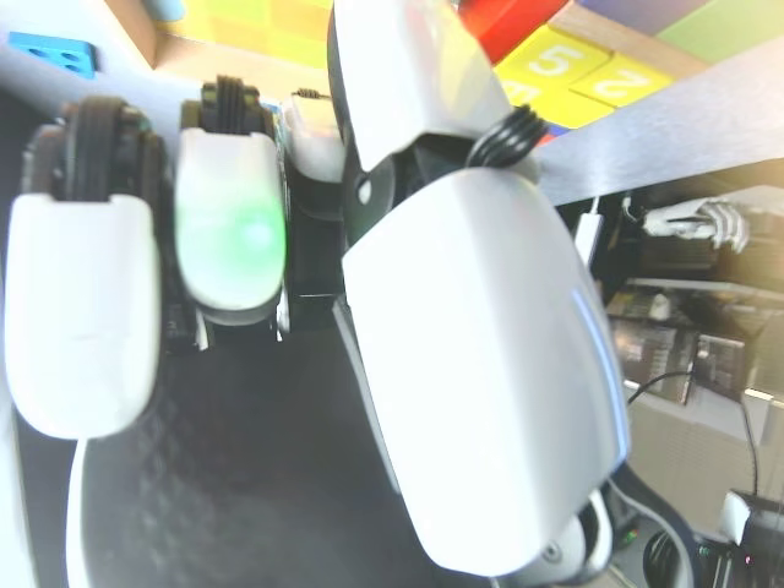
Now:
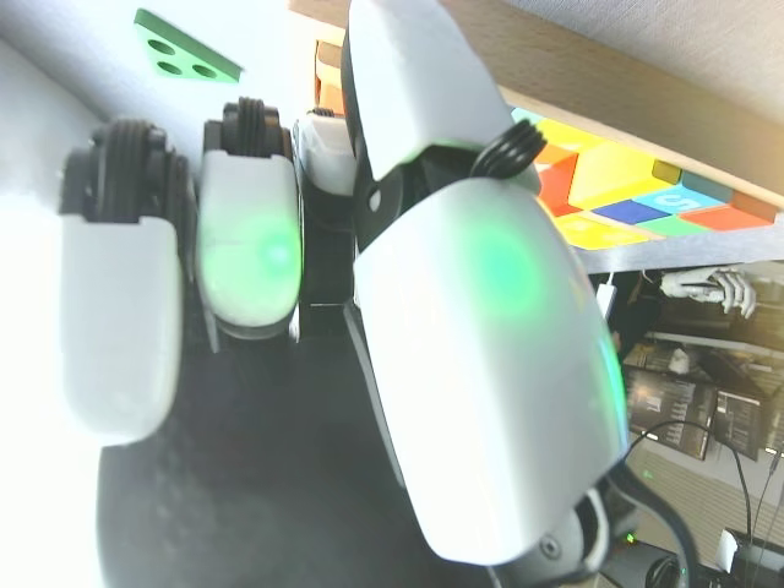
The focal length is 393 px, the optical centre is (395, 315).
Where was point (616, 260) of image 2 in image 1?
[602, 176]
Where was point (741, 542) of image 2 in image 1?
[753, 507]
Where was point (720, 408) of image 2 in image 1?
[702, 352]
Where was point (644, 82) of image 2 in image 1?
out of view
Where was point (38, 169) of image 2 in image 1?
out of view
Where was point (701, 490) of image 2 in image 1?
[684, 435]
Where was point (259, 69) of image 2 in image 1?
out of view
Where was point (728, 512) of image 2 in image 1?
[714, 456]
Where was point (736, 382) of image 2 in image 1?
[719, 325]
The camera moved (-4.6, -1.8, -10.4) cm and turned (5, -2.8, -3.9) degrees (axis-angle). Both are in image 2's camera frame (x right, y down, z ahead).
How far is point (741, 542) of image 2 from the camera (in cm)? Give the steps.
In image 1: (753, 507)
Lens distortion: too large to triangulate
Depth ~ 45.8 cm
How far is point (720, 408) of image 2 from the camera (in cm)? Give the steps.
In image 1: (702, 352)
Lens distortion: too large to triangulate
Depth ~ 151.5 cm
